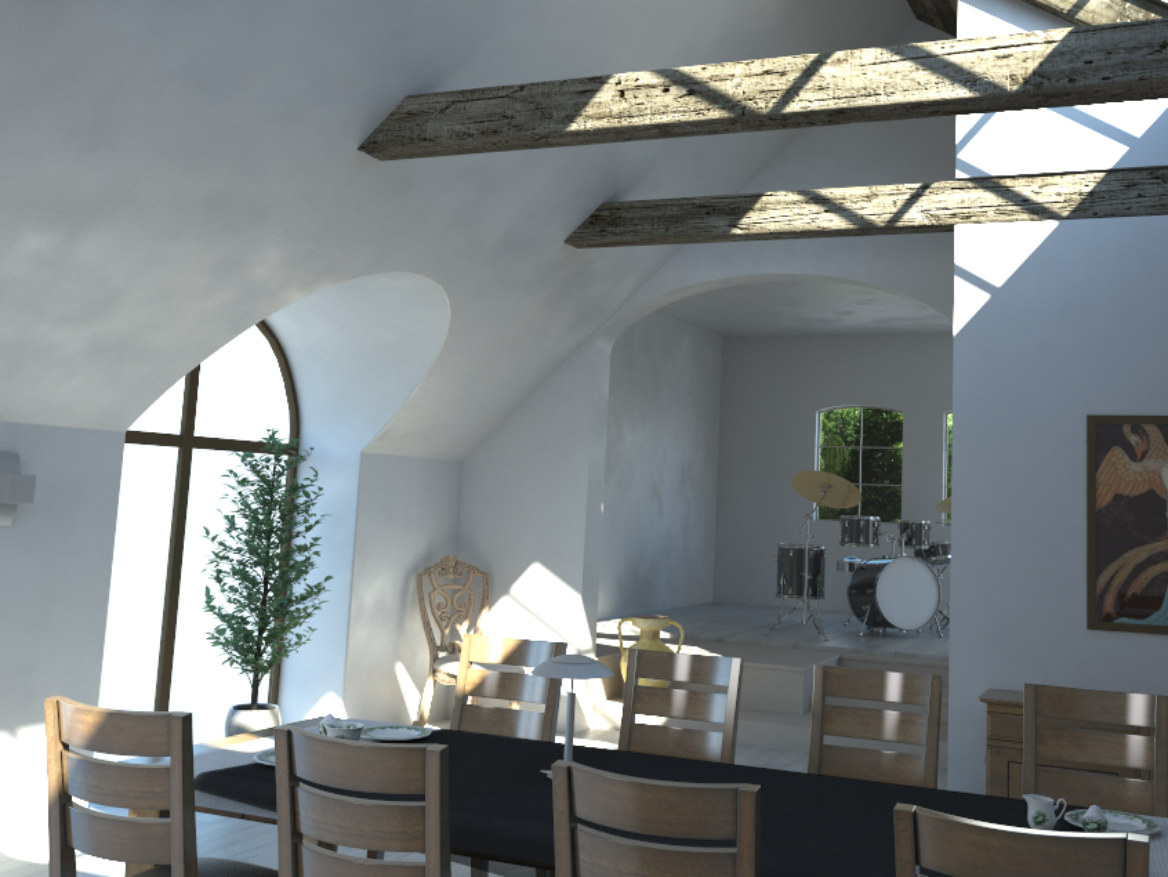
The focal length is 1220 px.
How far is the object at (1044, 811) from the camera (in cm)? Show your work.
Edge pixels: (1024, 800), (1065, 800)
Actual size ≈ 10.9 cm
Size in pixels = 1065 − 1024 = 41 px
Depth = focal length × actual size / size in pixels = 1220 × 10.9 / 41 = 324.3 cm
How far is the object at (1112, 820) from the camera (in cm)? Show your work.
Edge pixels: (1063, 817), (1159, 825)
Actual size ≈ 26.1 cm
Size in pixels = √((1159 − 1063)² + (825 − 817)²) = 96 px
Depth = focal length × actual size / size in pixels = 1220 × 26.1 / 96 = 331.7 cm
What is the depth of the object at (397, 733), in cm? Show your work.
Edge pixels: (361, 733), (431, 733)
Actual size ≈ 24.0 cm
Size in pixels = 431 − 361 = 70 px
Depth = focal length × actual size / size in pixels = 1220 × 24.0 / 70 = 418.3 cm
